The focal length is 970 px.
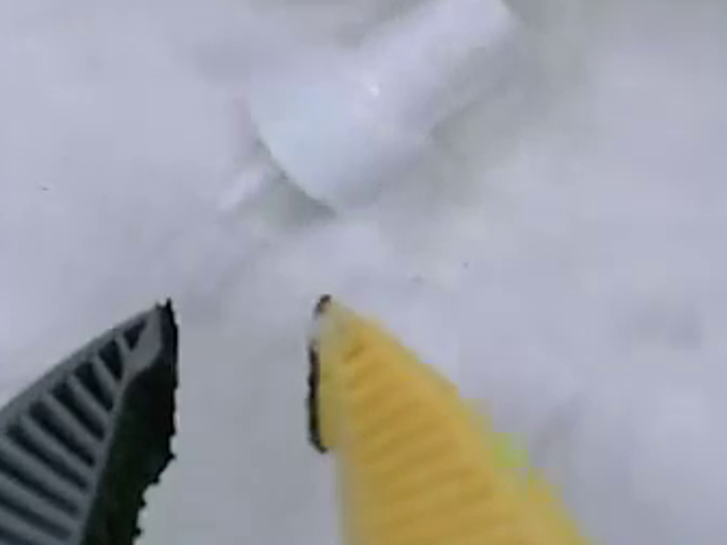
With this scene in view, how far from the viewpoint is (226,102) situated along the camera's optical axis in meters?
0.169

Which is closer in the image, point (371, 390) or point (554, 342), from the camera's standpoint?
point (371, 390)

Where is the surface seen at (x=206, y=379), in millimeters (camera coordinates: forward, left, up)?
(191, 31, -21)

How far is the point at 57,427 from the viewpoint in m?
0.106

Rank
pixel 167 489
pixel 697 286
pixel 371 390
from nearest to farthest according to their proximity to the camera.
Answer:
1. pixel 371 390
2. pixel 697 286
3. pixel 167 489

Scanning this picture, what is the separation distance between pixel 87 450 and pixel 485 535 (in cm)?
4.2

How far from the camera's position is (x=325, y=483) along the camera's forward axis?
0.631ft

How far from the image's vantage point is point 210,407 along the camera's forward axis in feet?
0.632

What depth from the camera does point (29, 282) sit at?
192 mm

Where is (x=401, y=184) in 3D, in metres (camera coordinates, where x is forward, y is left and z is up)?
(0.168, -0.006, 0.015)

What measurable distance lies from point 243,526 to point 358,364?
8.8 centimetres

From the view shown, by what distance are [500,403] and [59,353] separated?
8.8 cm

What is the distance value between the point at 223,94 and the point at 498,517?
0.095 metres

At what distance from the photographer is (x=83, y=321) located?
192 mm

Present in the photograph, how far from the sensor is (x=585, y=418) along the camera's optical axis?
17.4 centimetres

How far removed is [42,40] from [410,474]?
0.363 feet

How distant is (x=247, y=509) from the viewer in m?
0.199

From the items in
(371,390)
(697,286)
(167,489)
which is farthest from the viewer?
(167,489)

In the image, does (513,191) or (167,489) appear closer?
(513,191)

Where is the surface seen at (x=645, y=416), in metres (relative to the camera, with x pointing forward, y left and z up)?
(0.171, -0.046, -0.023)

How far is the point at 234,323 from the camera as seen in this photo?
0.184m

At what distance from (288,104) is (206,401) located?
0.063 metres

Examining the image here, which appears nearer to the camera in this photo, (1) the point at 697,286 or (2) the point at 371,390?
(2) the point at 371,390
